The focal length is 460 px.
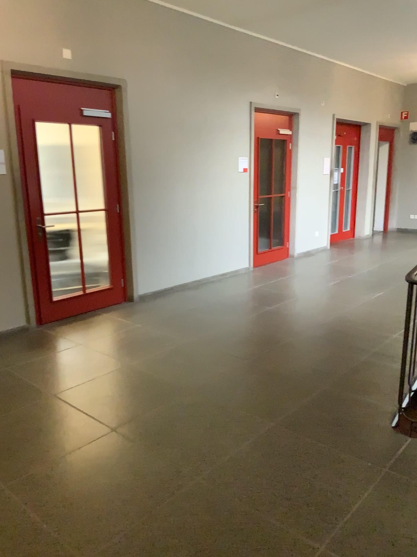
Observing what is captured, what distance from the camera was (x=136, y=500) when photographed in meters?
2.17

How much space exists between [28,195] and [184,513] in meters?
3.34

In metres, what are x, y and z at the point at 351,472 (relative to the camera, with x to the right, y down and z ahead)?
(0.73, 1.01, 2.35)

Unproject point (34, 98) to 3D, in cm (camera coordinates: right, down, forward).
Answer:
(-162, -164, 434)

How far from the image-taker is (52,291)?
4812mm

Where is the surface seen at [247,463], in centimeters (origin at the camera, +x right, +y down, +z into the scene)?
(21, 101, 243)

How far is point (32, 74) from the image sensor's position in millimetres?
4246

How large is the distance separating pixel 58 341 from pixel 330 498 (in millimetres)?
2864

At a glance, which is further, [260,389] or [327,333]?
[327,333]

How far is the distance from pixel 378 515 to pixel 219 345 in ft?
7.18

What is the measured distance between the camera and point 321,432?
8.90 feet

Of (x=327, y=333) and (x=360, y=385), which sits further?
(x=327, y=333)

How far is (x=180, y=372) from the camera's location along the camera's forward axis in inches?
140

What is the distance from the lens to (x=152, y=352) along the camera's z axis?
3957 millimetres

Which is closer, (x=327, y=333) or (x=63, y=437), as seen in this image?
(x=63, y=437)

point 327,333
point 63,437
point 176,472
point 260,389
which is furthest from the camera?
point 327,333

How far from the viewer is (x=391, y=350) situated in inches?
154

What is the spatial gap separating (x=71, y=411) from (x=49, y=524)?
992 millimetres

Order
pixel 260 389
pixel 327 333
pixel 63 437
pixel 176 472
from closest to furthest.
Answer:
pixel 176 472 → pixel 63 437 → pixel 260 389 → pixel 327 333

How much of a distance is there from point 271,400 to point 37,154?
319 cm

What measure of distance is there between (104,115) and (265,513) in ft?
13.7

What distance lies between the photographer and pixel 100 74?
477 cm

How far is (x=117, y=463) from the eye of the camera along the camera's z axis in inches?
95.9
